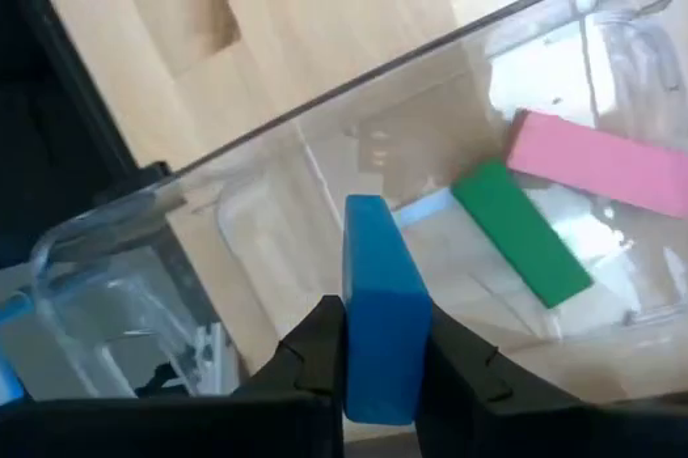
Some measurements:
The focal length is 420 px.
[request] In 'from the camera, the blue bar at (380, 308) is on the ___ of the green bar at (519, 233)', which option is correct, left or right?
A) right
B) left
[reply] B
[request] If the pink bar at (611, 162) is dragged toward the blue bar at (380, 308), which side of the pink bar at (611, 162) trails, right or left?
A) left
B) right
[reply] B
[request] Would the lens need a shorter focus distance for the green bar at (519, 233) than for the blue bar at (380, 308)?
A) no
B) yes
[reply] A
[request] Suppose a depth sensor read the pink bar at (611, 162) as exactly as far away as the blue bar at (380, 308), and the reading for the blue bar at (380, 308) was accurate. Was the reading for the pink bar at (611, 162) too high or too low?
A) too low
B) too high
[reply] A
